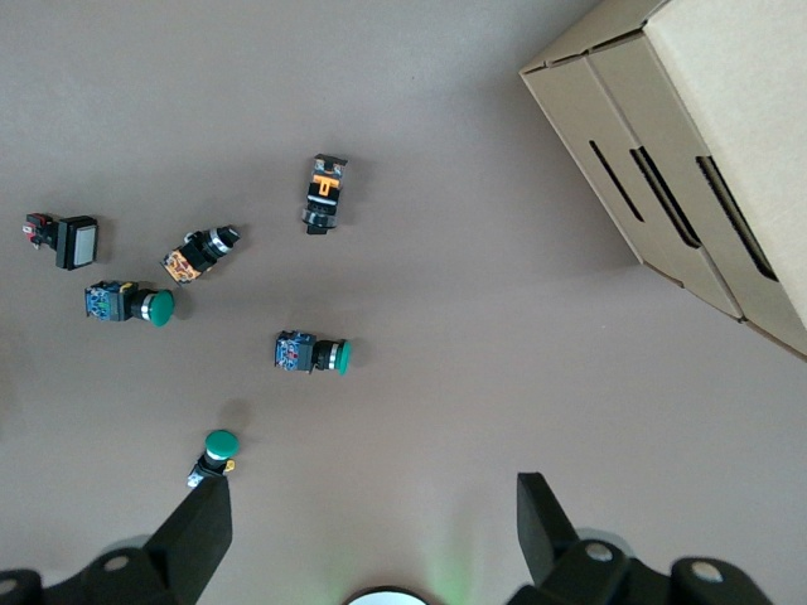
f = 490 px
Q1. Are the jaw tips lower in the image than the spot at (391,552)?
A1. no

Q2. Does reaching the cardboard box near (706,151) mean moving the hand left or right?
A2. right

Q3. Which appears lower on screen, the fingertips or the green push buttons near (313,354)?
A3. the fingertips

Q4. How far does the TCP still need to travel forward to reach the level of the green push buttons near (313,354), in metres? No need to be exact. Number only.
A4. 0.37

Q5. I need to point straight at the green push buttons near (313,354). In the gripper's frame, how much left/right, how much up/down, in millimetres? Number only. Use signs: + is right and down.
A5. -87, 38

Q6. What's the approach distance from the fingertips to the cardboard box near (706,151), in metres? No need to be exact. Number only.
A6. 0.10

